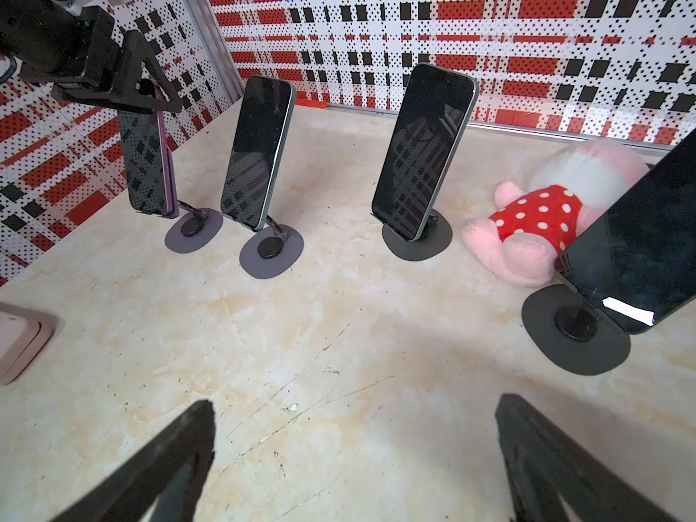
If we want the dark phone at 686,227 and the fuzzy pink plush toy less likely to touch, which way should the dark phone be nudged sideways in the picture, right or left? Right.
Spin the picture a full turn in its own plane. Which side of the dark phone is the fuzzy pink plush toy on then, left or right? Left.
Reading the photo left to right like a line of English text, do you come to the phone stand at 578,339 before or after the photo's centre? After.
If the camera swivels sideways, in which direction, right or left, does the phone stand at 578,339 get centred before it is lost? Right.
